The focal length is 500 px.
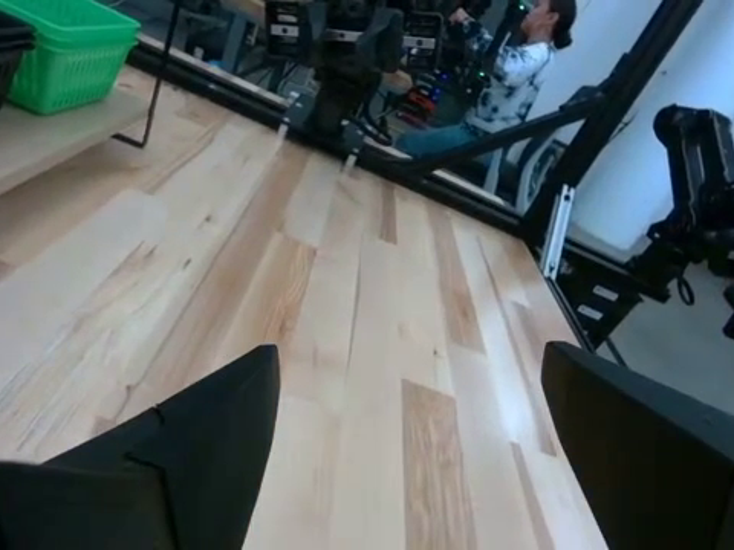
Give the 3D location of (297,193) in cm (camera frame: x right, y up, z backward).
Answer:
(-8.1, 9.6, -58.2)

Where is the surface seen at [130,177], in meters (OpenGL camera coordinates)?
(-0.214, 0.088, -0.447)

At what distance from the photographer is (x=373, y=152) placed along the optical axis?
30.17 inches

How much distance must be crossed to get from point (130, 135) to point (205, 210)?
0.139m

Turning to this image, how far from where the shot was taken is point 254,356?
99 mm

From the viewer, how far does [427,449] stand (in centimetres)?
32.7

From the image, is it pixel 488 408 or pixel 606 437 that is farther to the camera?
pixel 488 408

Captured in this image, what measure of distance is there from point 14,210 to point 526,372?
0.441 meters

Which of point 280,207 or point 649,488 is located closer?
point 649,488

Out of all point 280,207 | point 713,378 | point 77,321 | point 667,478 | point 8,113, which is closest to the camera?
point 667,478

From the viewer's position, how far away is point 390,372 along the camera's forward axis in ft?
1.246

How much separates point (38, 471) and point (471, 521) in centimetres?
30.0

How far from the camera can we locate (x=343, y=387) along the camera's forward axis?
0.342 meters

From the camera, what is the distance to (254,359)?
96 millimetres

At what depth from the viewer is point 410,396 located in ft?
1.198

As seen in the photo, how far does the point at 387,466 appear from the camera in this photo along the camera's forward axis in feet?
0.986

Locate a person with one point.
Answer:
(522, 63)

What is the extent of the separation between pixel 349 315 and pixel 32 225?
24.1 centimetres
